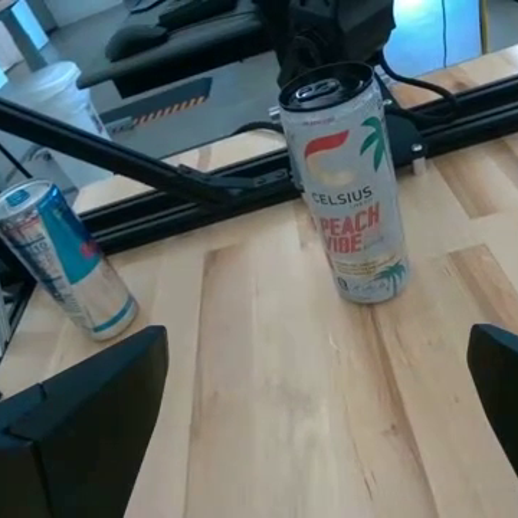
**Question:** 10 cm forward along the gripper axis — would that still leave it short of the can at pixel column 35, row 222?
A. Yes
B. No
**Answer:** A. Yes

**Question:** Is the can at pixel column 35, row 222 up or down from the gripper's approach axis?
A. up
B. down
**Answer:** B. down

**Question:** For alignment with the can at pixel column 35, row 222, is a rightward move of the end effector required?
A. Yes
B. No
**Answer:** B. No

